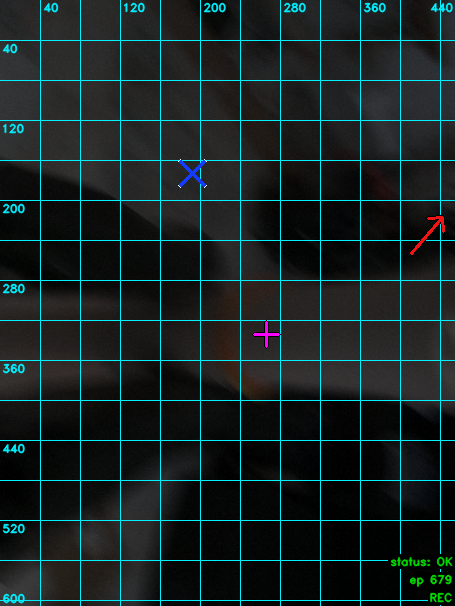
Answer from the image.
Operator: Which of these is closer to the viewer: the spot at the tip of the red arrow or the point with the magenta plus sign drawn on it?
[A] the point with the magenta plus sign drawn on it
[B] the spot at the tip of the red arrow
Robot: [A]
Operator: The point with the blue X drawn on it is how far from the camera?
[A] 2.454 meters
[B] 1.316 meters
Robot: [B]
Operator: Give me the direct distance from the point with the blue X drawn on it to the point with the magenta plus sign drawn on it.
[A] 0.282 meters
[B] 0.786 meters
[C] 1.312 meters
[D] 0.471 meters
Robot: [C]
